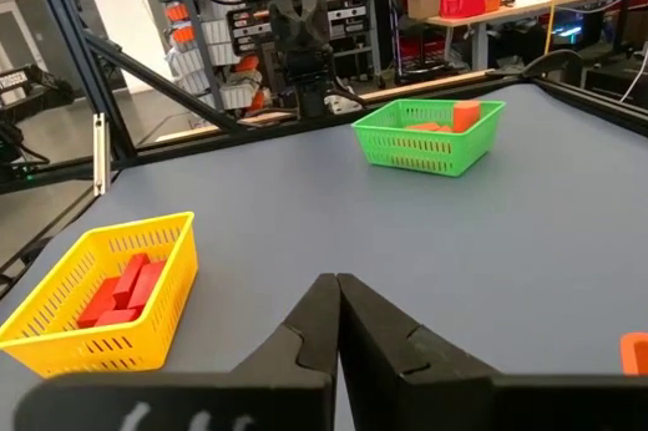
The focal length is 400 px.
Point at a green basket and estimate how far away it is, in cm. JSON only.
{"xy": [441, 153], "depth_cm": 43.7}
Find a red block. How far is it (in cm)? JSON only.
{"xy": [101, 297], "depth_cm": 35.7}
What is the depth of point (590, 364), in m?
0.222
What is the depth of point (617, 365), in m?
0.218
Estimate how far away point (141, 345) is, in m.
0.264
